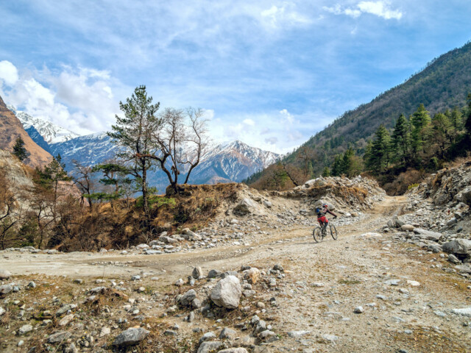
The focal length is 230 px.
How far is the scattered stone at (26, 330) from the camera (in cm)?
489.8
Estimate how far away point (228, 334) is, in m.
4.426
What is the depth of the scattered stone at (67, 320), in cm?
513.3
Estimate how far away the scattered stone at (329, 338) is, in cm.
407.8
